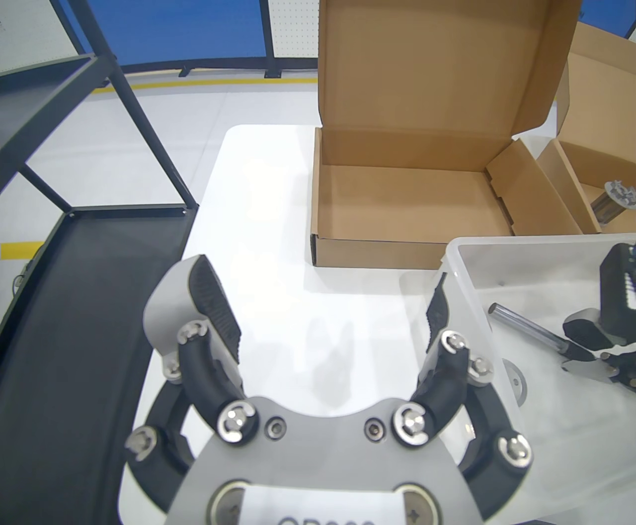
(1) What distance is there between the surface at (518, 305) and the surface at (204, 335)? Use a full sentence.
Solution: The distance from the surface at (518, 305) to the surface at (204, 335) is 14.1 in.
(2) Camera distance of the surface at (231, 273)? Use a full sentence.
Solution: The z-distance from the camera to the surface at (231, 273) is 12.0 in.
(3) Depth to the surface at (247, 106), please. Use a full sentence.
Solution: Along the camera's viewing axis, the surface at (247, 106) is 66.3 in out.
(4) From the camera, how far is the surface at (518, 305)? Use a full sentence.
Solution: The surface at (518, 305) has a depth from the camera of 11.2 in.
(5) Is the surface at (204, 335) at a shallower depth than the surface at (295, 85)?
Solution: Yes
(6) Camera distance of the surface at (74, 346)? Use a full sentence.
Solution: The estimated depth of the surface at (74, 346) from the camera is 17.8 in.
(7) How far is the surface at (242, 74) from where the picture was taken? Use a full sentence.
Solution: In camera coordinates, the surface at (242, 74) has a depth of 76.5 in.
